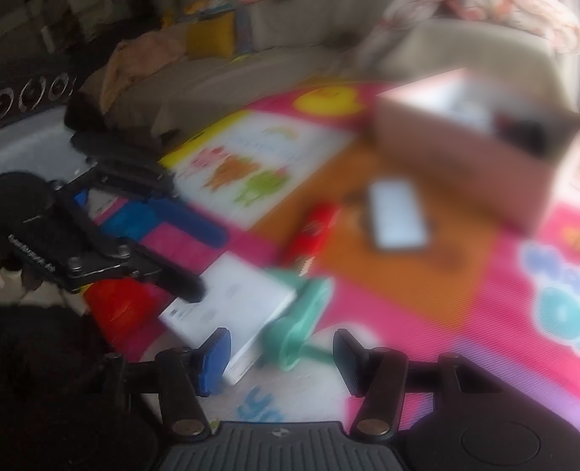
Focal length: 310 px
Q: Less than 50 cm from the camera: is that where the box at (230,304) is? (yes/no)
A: yes
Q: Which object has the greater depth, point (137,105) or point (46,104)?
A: point (137,105)
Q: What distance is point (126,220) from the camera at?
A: 33.2 cm
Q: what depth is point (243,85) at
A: 93.1 cm
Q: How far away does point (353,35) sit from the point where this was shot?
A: 90.1 cm
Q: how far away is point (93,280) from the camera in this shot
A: 13.1 cm
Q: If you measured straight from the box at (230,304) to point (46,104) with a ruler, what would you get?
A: 18.2 cm
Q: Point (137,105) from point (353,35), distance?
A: 109.1 cm
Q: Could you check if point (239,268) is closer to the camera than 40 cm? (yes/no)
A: yes
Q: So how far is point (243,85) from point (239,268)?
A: 89.0 cm
